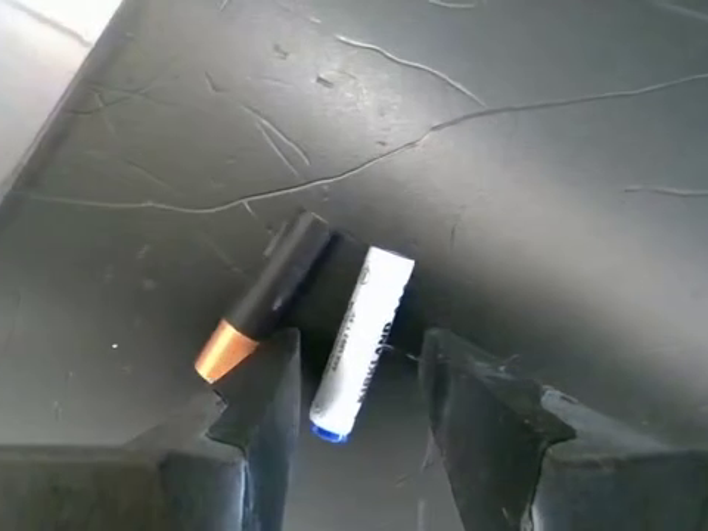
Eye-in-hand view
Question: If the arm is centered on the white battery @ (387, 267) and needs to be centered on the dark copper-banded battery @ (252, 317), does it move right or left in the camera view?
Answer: left

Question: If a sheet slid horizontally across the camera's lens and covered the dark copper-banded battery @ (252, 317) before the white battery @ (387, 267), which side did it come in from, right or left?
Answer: left

